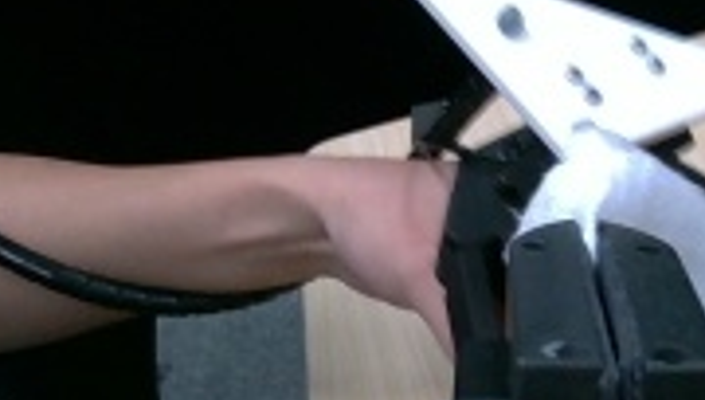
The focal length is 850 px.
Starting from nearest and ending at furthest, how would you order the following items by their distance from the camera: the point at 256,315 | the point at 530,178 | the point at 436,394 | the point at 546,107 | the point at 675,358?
the point at 675,358
the point at 546,107
the point at 530,178
the point at 436,394
the point at 256,315

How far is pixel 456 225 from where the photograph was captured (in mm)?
241

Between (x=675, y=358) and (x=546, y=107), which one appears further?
(x=546, y=107)

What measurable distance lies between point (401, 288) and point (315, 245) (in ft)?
0.173

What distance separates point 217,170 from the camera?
1.100 ft

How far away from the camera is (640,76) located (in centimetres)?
20.0

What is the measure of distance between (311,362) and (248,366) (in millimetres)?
1042

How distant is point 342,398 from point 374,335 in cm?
3.8

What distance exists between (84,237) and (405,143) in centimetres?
24.1

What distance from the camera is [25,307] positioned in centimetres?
35.1

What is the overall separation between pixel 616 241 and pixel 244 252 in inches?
9.54

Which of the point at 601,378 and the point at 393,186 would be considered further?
the point at 393,186

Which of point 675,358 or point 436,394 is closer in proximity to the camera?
point 675,358

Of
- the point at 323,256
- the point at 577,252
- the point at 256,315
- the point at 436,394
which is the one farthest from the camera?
the point at 256,315

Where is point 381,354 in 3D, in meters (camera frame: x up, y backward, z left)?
(-0.072, -0.398, -0.015)

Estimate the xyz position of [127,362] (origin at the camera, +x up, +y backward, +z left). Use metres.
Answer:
(-0.089, -0.488, 0.120)

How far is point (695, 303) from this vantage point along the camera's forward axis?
83 millimetres

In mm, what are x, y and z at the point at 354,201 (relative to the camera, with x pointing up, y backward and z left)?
(-1, -303, -2)

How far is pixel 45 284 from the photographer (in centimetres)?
33.7

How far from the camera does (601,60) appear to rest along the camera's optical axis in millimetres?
202

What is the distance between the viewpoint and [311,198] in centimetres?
31.8

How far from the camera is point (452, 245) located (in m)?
0.242

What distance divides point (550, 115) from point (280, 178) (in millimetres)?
150
